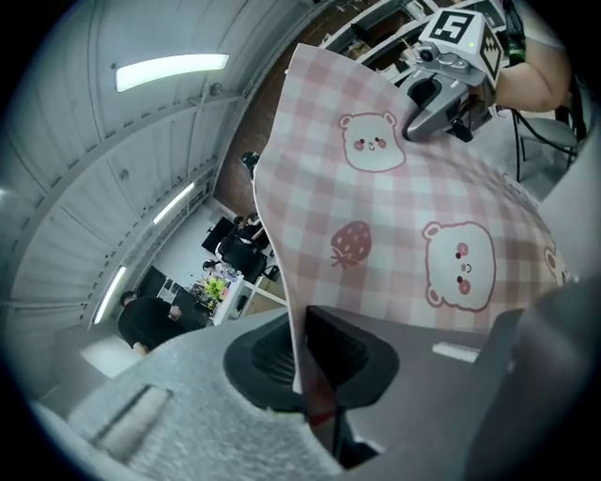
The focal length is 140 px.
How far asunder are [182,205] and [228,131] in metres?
2.18

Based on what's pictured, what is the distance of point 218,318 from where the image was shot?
1172mm

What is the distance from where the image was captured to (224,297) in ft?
4.43

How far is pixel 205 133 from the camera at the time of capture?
2124 millimetres

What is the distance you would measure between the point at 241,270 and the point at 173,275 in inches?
107.88

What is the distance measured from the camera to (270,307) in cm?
150.1

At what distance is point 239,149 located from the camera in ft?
9.21

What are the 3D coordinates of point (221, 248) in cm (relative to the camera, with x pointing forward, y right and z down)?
(220.1, -133.9, 20.6)

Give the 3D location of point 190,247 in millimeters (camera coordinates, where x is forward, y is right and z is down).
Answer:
(3545, -3246, 333)

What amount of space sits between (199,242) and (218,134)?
3.02 metres

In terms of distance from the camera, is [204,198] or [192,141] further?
[204,198]

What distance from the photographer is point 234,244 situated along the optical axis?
2260 mm

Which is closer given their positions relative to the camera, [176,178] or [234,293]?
[234,293]

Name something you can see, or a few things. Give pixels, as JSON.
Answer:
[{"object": "cloth", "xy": [403, 215]}]

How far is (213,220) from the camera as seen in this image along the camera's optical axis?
4179mm

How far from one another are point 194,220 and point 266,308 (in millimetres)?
3968

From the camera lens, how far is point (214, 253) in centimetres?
385.6

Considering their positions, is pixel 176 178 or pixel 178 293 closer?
pixel 176 178
